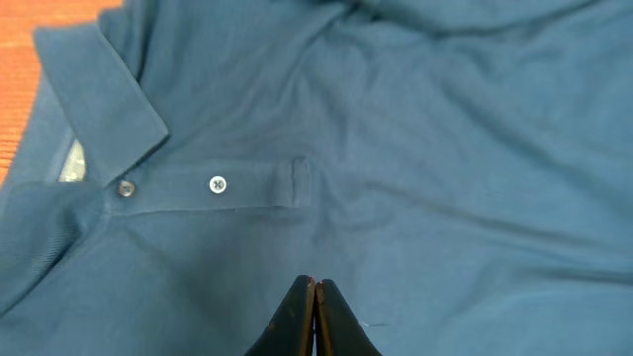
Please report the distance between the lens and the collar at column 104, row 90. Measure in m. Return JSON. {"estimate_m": 0.232}
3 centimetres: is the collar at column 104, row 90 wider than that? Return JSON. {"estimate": true}
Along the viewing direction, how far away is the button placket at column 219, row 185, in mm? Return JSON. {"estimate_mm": 235}
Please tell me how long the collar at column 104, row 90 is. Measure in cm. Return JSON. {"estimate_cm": 11.8}
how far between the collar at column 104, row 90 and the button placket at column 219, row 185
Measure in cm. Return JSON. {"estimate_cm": 10.9}
